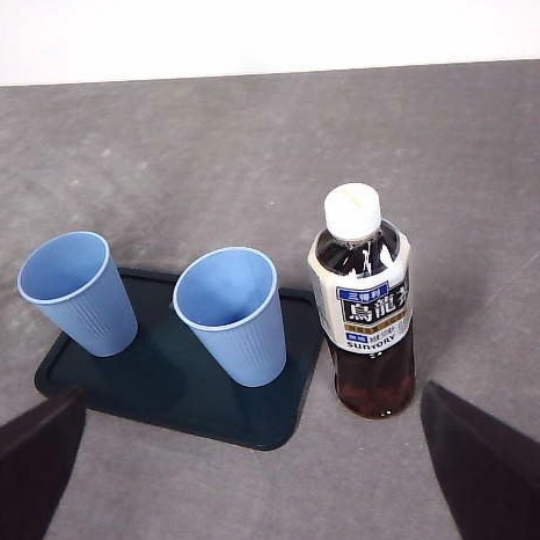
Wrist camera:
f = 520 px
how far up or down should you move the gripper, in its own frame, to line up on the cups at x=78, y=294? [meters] You'd move 0.101 m down.
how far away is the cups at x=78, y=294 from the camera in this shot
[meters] The cups at x=78, y=294 sit about 0.436 m away.
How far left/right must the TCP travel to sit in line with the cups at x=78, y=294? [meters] Something like 0.146 m to the left.
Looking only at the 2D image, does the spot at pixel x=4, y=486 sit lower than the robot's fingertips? Yes.
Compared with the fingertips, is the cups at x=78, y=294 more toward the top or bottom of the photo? The cups at x=78, y=294 is closer to the top edge than the fingertips.
